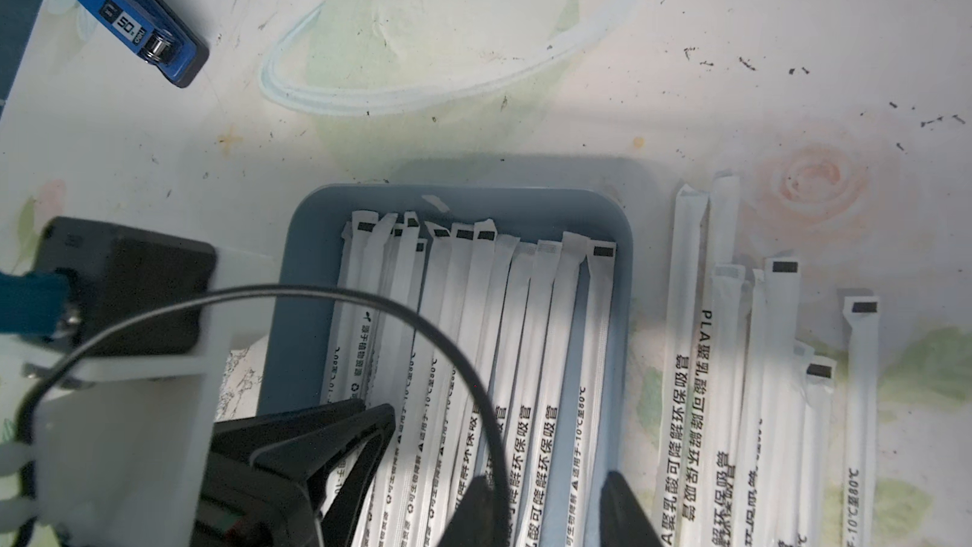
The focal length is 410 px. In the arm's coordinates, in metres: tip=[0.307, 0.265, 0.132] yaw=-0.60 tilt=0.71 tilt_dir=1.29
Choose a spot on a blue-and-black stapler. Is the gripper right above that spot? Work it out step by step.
Blue-and-black stapler: at (120, 10)
Where the gripper would land: (593, 411)
Gap right in the image ≈ -0.337 m
Gap up in the image ≈ 0.249 m
Image right, in the arm's axes = (cos(yaw), sin(yaw)) = (cos(-0.60), sin(-0.60)) = (0.825, -0.565)
Image up, in the arm's axes = (-sin(yaw), cos(yaw)) = (0.565, 0.825)
Move = gap right × image right + gap up × image up = -0.337 × (0.825, -0.565) + 0.249 × (0.565, 0.825) = (-0.137, 0.396) m
Target = tip + move = (0.307, 0.265) + (-0.137, 0.396) = (0.170, 0.661) m
Length of the move = √((-0.137)² + 0.396²) = 0.419 m
Lined up (within 0.02 m)? 0.419 ≥ 0.02, so no
